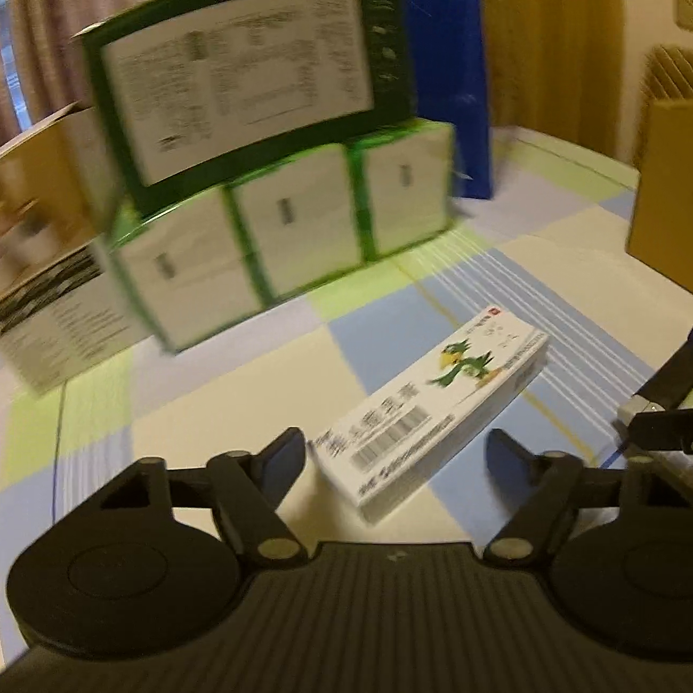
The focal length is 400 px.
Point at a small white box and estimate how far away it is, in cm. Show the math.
Location: (433, 404)
Endpoints: (407, 367), (466, 444)
Size in the image = sqrt((466 - 407)**2 + (444 - 367)**2) = 97 px
Real size ~ 4.5 cm
Depth = focal length * real size / size in the image = 400 * 4.5 / 97 = 18.6 cm
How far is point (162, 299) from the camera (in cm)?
22.2
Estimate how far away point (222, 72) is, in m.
0.171
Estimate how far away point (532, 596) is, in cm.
4.9
